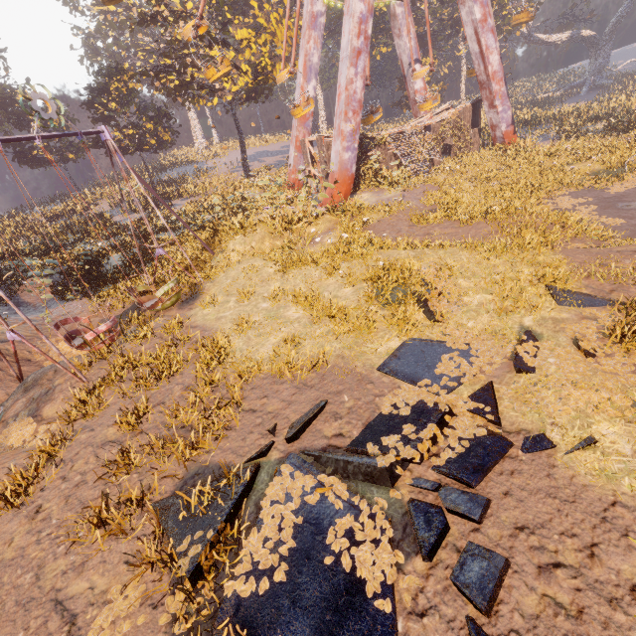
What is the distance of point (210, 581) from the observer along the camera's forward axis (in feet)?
13.6

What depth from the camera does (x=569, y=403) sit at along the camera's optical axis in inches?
202

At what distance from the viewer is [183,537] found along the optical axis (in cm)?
439

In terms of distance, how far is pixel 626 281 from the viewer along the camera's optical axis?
767 cm

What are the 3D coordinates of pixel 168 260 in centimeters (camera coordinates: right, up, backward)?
(-836, 319, -1777)

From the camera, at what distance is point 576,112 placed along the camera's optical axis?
31.0m

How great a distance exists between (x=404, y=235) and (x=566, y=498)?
34.6ft

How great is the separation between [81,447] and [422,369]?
24.5 ft

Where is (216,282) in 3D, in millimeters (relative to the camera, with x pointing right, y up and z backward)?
(-4322, 1497, -13492)

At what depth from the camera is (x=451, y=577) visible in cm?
368

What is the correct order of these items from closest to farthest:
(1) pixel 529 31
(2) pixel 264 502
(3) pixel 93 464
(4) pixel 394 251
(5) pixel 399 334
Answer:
(2) pixel 264 502 → (3) pixel 93 464 → (5) pixel 399 334 → (4) pixel 394 251 → (1) pixel 529 31

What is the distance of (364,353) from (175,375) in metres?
4.98

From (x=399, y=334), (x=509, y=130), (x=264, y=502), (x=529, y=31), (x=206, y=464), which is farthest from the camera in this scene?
(x=529, y=31)

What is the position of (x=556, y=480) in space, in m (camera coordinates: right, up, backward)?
(3.35, -2.29, -4.48)

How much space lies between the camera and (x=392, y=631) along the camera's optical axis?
3461mm

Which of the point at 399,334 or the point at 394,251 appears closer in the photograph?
the point at 399,334

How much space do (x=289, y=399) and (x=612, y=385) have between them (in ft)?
18.8

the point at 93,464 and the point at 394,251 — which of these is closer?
the point at 93,464

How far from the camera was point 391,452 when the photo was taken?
16.9ft

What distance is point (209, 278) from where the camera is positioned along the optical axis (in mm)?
13680

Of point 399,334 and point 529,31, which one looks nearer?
point 399,334

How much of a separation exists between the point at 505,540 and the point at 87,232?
33726 mm

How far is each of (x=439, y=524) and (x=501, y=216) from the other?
39.3ft
